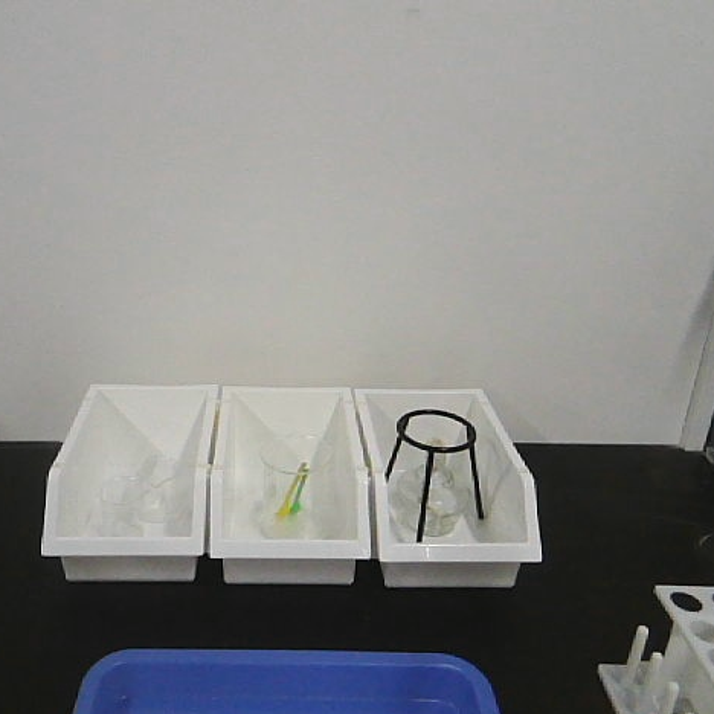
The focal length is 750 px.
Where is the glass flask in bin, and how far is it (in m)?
(446, 496), 0.856 m
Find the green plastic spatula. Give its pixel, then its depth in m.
(296, 507), 0.826 m
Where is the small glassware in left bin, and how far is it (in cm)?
(131, 505), 84.2 cm
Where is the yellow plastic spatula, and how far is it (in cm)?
(284, 510), 82.8 cm
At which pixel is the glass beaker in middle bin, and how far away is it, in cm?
(293, 502), 81.8 cm
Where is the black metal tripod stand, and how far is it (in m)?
(402, 438), 0.899 m
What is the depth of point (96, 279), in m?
0.91
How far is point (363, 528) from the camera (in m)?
0.72
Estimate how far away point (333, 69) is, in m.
0.81
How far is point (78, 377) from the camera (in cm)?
96.1
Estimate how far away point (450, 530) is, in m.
0.82
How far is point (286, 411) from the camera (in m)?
0.90
